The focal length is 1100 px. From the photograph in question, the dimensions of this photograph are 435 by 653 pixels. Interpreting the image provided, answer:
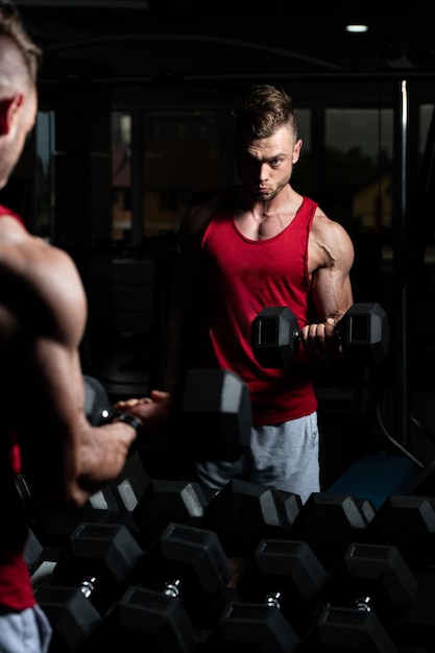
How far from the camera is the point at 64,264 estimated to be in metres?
1.18

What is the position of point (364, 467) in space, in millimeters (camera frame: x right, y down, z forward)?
(584, 562, 4363)

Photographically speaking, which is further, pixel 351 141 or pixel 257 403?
pixel 351 141

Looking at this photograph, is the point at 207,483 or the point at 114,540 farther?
the point at 207,483

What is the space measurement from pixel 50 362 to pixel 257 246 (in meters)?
1.56

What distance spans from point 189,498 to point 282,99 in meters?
1.02

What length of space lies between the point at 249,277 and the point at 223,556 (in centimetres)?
79

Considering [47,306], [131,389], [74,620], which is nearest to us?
[47,306]

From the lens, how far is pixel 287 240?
2.71 meters

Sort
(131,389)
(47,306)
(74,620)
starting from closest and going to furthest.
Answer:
(47,306), (74,620), (131,389)

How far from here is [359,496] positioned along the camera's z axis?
13.0 feet

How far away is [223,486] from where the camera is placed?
8.50ft

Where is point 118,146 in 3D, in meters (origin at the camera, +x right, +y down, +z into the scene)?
(-0.64, -1.17, 7.12)

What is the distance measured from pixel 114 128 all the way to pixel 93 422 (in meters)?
5.93

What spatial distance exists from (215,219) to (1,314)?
1.67 meters

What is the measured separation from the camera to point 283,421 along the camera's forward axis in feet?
8.99

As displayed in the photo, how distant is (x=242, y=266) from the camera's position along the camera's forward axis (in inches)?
106

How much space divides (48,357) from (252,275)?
1.55 m

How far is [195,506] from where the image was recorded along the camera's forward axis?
2.46 m

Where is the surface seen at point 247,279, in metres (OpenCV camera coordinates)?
(0.07, -0.12, 2.71)

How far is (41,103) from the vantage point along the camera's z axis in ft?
19.5

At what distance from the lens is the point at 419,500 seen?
2.30 m
